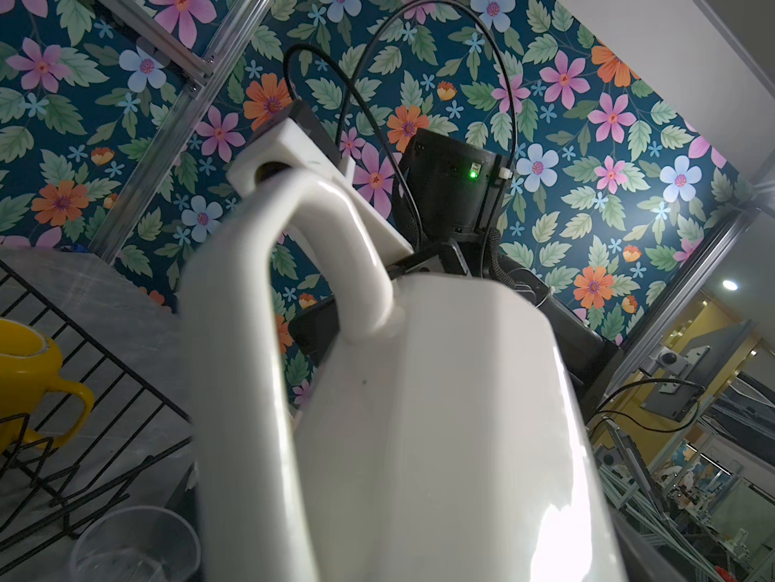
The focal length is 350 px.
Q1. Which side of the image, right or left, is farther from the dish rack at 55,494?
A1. Right.

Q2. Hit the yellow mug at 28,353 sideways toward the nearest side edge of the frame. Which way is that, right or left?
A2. Left.

